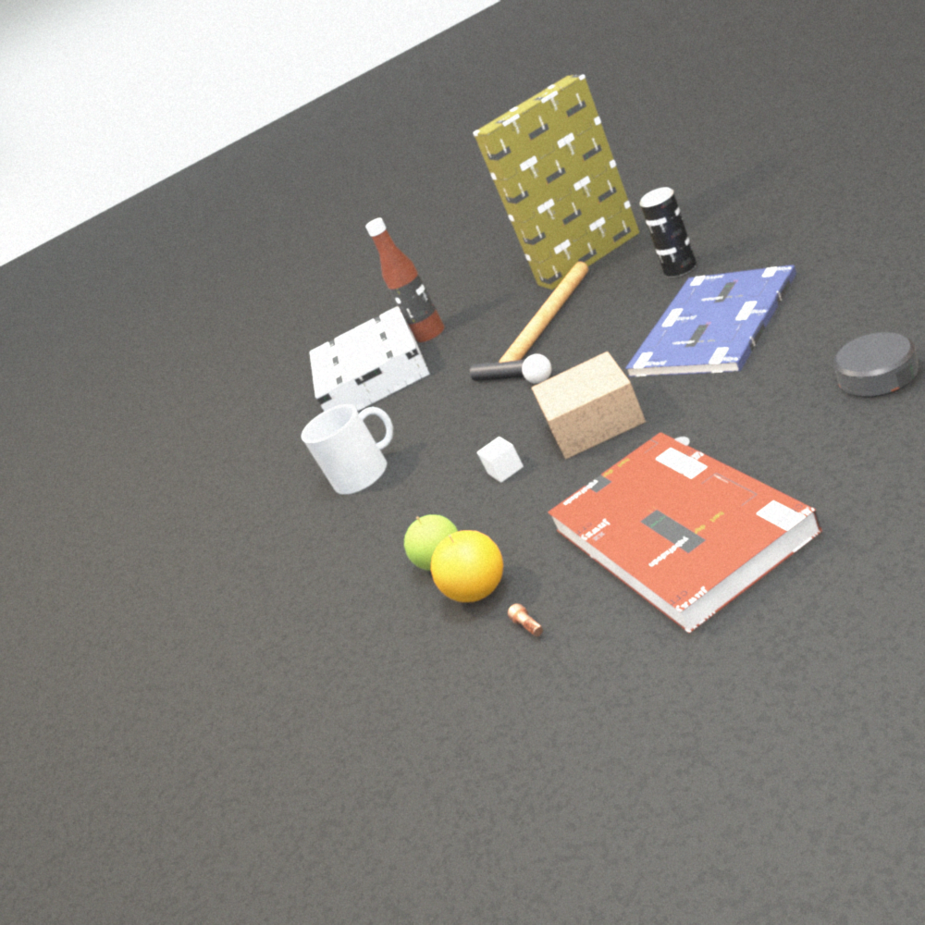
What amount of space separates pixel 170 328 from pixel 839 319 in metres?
1.893

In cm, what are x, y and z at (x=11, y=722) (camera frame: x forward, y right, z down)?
(124.0, -61.5, 35.5)

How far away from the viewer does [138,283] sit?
320.8 cm

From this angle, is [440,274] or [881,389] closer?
[881,389]

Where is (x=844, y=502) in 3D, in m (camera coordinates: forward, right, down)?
(0.904, 0.380, 0.040)

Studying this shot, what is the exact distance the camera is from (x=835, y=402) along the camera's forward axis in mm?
1034

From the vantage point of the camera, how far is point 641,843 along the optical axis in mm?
707

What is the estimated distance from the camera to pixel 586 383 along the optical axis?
117.8 centimetres

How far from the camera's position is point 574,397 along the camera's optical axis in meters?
1.163

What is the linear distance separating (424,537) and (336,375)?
1.943 feet

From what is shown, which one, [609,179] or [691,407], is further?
[609,179]

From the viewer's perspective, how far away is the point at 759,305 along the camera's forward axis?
4.090ft

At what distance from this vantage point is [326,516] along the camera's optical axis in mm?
1322

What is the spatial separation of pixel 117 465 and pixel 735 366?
126.7 centimetres

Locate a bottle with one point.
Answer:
[406,286]

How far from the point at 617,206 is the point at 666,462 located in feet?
2.464

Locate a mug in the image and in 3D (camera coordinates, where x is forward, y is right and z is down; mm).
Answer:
(347, 447), at (1308, -166, -22)

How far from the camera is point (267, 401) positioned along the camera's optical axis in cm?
178.1

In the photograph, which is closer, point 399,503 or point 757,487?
point 757,487
